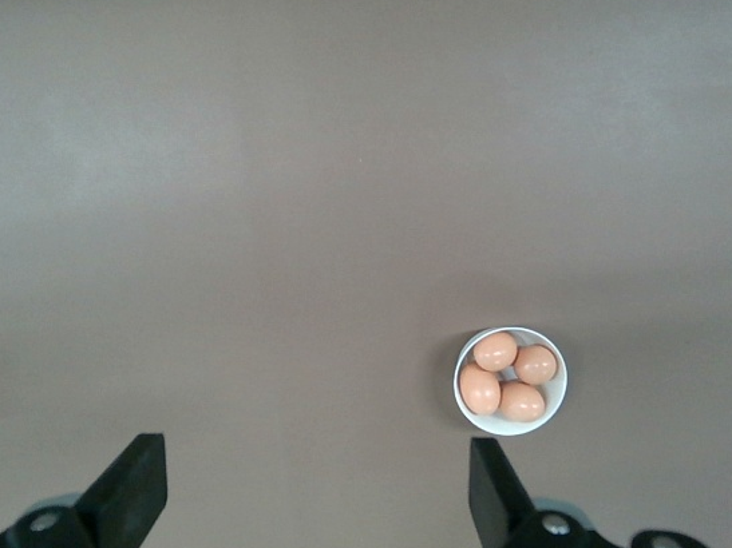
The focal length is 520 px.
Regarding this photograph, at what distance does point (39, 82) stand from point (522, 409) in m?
0.61

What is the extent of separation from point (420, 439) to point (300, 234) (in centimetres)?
27.3

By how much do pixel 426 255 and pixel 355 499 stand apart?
301 mm

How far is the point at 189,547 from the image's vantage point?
24.63 inches

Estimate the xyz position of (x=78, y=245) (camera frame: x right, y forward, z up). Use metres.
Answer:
(-0.320, 0.565, 0.032)

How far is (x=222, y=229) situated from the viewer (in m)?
0.56

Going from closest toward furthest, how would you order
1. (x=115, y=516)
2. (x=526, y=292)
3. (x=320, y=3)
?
(x=115, y=516)
(x=320, y=3)
(x=526, y=292)

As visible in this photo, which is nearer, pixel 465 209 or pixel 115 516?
pixel 115 516

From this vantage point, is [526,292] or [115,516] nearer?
[115,516]

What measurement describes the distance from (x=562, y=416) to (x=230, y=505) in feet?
1.32

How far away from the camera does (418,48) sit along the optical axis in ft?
1.75

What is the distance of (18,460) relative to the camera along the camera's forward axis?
0.61 meters

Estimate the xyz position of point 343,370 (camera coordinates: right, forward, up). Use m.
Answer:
(-0.026, 0.591, -0.110)

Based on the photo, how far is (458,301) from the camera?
57.8 centimetres

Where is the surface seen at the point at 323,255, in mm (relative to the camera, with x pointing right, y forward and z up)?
(-47, 569, 20)

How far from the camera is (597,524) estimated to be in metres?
0.62

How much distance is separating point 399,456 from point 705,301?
38.6 centimetres

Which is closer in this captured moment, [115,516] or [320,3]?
[115,516]

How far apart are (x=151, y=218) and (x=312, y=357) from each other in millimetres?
235

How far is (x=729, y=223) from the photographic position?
566mm

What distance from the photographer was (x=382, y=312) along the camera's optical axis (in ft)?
1.90

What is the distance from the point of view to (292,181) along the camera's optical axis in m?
0.56

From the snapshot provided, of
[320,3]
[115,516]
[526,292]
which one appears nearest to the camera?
[115,516]
